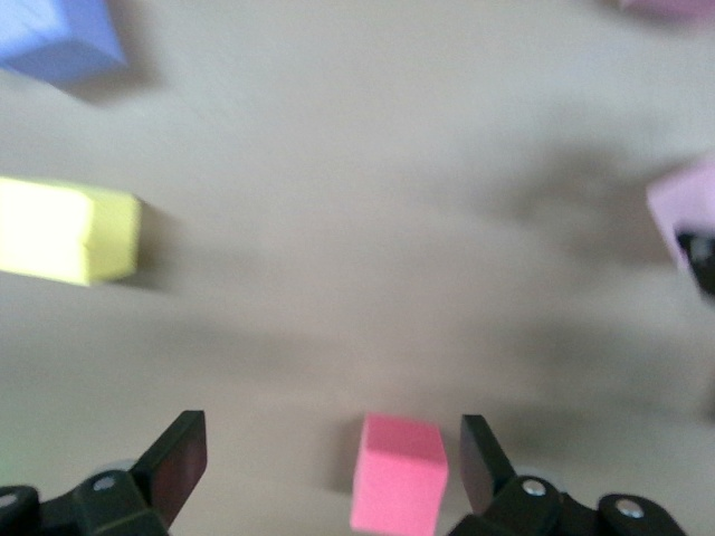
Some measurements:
The estimated distance from the point at x=469, y=448 to the red-pink cube at pixel x=398, y=474 is 178 mm.
By my estimate, the point at x=469, y=448 is 136 mm from the camera.
The point at x=132, y=480 lies at a distance from the point at x=434, y=518 of about 250 mm.
The point at x=82, y=113 lies at a distance from the point at x=546, y=408 of about 422 mm.
The camera sees the point at x=82, y=113 at a depth of 319 mm.
Checking the point at x=132, y=480 against the red-pink cube at pixel x=398, y=474, the one with less depth is the point at x=132, y=480.
The image puts the point at x=546, y=408 at a depth of 343 mm.
